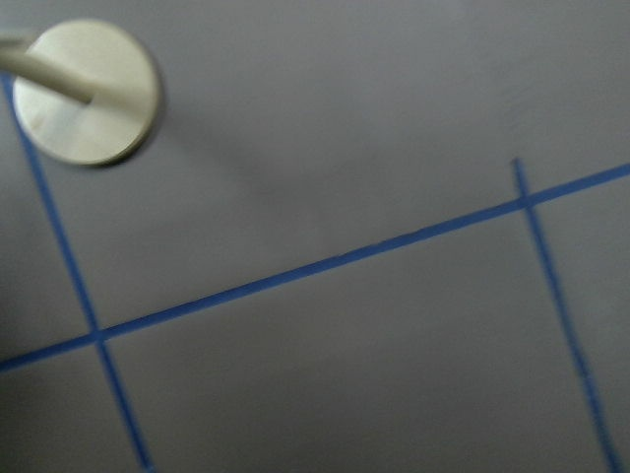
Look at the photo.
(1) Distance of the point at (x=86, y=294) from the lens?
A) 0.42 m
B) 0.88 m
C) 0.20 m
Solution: A
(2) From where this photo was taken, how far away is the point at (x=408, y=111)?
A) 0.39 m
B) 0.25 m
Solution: A
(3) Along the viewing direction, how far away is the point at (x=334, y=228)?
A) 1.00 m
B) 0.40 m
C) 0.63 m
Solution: B
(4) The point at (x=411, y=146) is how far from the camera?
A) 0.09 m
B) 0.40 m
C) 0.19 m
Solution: B
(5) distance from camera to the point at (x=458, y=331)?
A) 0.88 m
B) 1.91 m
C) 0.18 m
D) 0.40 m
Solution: D
